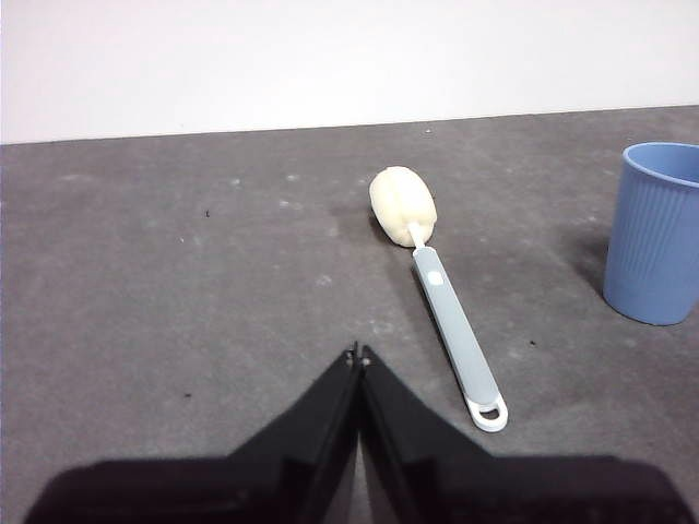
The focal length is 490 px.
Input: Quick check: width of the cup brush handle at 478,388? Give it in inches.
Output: 0.8 in
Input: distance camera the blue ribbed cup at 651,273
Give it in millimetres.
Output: 328 mm
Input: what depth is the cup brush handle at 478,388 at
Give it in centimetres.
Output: 27.5 cm
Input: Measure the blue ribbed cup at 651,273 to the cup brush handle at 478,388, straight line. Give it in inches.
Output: 5.9 in
